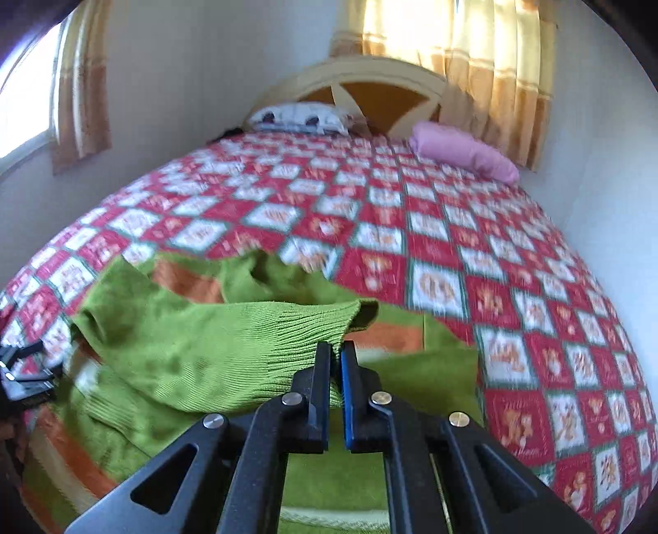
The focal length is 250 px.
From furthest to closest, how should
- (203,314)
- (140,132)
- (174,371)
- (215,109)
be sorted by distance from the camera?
(215,109) > (140,132) > (203,314) > (174,371)

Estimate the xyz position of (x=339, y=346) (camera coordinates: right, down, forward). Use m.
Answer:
(0.004, 0.030, 0.119)

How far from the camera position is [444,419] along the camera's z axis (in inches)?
2.58

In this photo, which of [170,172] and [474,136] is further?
[474,136]

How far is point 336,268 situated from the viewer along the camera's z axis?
333mm

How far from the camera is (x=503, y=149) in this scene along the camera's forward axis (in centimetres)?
110.7

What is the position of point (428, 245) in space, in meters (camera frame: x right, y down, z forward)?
(0.163, -0.063, 0.399)

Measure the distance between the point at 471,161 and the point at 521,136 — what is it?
69.5 centimetres

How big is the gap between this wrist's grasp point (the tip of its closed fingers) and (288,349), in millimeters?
27

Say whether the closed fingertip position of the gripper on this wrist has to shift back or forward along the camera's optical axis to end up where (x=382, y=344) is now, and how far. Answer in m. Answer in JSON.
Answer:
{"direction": "forward", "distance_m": 0.108}

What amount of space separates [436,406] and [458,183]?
80.9cm

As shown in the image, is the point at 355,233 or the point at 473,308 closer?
the point at 473,308

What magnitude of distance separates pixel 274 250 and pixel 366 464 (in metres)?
0.287

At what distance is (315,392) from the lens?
0.081 m

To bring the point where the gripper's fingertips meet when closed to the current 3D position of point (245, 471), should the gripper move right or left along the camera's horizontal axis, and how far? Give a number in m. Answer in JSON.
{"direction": "left", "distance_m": 0.021}

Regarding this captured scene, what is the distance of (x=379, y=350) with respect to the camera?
0.231 meters

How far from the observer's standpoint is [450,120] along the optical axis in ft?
3.813

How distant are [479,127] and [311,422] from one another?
168.9cm

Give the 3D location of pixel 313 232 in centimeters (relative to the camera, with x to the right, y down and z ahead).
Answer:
(-2.8, -7.9, 39.3)

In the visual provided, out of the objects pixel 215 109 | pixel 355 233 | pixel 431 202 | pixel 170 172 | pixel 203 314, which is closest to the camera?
pixel 203 314

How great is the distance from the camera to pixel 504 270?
37.5 cm

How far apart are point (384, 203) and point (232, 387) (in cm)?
47.5

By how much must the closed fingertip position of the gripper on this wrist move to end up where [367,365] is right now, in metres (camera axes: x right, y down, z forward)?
(0.030, 0.035, 0.081)

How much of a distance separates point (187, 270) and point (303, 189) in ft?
1.134

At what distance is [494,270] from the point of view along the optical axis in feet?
1.214

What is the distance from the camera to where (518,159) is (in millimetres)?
1130
